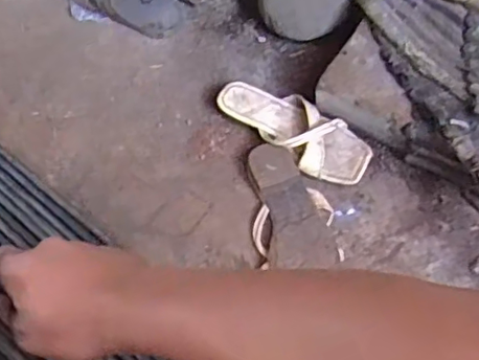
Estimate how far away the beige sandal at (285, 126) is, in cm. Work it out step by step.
Edge pixels: (229, 82), (360, 180)
Physical span ~ 24.1 cm
Span in pixels = sqrt((360 - 229)**2 + (180 - 82)**2) = 164 px
Focal length ~ 620 px
Depth = focal length * physical span / span in pixels = 620 * 24.1 / 164 = 91.1 cm
